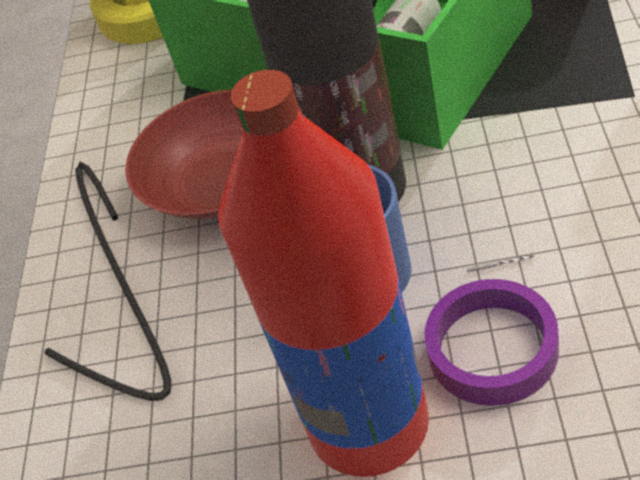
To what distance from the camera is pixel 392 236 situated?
0.71 meters

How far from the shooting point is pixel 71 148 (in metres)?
0.96

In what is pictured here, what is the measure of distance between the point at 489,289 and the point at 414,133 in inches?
7.82

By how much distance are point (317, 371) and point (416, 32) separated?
452 mm

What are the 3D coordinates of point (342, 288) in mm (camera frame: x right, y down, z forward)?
(12, 26, 512)

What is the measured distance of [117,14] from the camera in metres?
1.04

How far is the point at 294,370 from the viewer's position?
22.71 inches

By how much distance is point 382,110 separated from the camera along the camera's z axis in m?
0.75

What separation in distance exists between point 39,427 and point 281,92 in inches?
16.18

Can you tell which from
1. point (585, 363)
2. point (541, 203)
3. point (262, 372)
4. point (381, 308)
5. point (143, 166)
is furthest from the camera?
point (143, 166)

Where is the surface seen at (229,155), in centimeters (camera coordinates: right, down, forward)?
(-8.5, -7.9, 90.1)

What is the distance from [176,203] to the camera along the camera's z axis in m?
0.87

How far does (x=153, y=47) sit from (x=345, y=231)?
24.64 inches

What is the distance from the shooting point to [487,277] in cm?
75.2

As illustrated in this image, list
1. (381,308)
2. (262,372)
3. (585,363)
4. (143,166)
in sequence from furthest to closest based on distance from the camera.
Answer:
(143,166), (262,372), (585,363), (381,308)

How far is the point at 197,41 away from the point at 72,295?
27.5 centimetres

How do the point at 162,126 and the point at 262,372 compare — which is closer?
the point at 262,372

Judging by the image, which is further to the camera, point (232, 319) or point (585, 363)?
point (232, 319)

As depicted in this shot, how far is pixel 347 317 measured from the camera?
0.53m

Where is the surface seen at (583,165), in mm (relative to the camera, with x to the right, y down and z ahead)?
(221, -63, 808)

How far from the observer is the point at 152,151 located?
894mm

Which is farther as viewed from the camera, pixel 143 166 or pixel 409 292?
pixel 143 166

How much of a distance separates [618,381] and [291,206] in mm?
314
